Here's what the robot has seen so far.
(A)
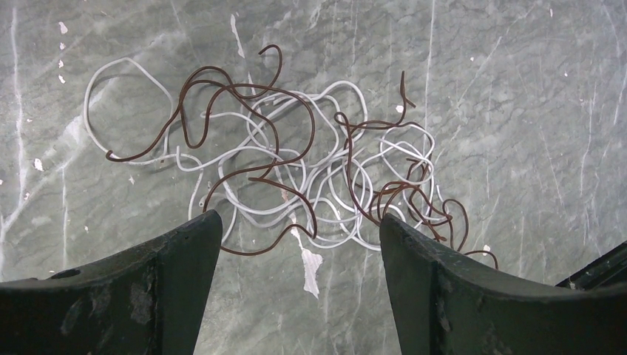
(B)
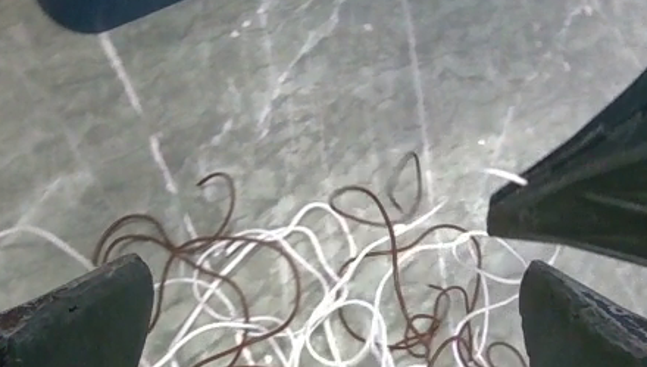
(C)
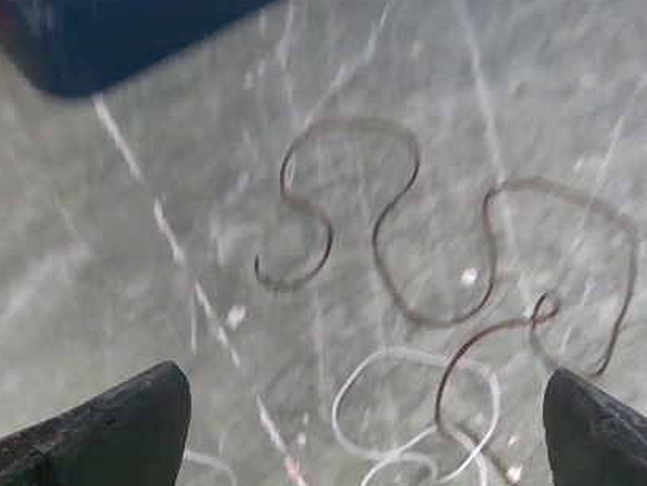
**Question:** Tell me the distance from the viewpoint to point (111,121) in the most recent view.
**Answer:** 32.8 centimeters

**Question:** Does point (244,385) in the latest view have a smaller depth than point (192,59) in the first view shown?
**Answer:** No

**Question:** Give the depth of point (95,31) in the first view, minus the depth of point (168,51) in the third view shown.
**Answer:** -14.5 centimeters

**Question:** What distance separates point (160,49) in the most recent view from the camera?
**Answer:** 33.3 centimeters

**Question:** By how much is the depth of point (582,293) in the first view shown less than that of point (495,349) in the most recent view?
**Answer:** 27.3 centimeters

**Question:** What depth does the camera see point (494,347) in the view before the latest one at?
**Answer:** 38.3 centimeters

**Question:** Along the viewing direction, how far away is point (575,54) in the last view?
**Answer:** 39.5 centimeters

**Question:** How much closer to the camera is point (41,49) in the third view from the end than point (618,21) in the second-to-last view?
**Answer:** 36.8 centimeters

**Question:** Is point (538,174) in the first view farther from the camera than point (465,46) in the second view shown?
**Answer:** No

